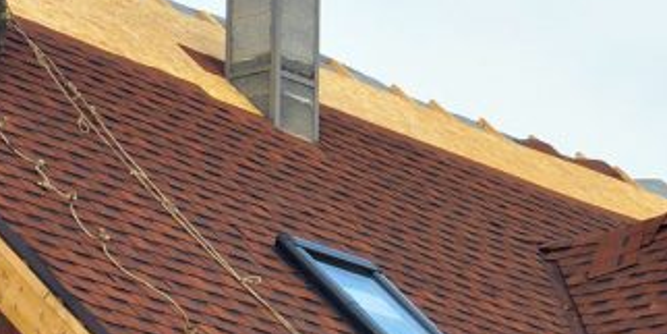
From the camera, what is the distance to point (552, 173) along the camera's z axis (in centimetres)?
2216

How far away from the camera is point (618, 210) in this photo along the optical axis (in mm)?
22063

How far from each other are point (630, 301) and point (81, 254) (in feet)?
17.3

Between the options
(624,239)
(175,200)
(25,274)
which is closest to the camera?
(25,274)

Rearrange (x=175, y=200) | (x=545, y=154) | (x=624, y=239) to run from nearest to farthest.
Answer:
(x=175, y=200) < (x=624, y=239) < (x=545, y=154)

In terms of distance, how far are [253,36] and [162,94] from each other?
4.96ft

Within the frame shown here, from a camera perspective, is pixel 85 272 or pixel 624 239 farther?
pixel 624 239

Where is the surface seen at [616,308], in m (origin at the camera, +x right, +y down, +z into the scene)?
(1.82, 0.91, 18.33)

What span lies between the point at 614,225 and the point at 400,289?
177 inches

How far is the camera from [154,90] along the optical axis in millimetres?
17837

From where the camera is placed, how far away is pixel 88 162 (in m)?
15.7

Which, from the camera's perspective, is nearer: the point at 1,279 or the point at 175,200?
the point at 1,279

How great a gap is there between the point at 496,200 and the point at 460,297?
2603 millimetres

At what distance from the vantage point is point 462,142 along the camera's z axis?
21.5 m

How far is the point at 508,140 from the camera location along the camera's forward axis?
22724 mm

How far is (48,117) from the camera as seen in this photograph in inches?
630

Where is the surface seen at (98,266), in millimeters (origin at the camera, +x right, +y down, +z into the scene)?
(-1158, 490, 14130)

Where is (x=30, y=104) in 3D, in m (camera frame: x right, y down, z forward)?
(-1.69, -0.35, 15.95)

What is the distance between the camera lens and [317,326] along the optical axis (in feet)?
50.4

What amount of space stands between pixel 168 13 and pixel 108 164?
4.49m

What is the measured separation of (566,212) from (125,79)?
441 centimetres

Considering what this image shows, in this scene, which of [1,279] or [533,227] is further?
[533,227]

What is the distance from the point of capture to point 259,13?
63.5 feet
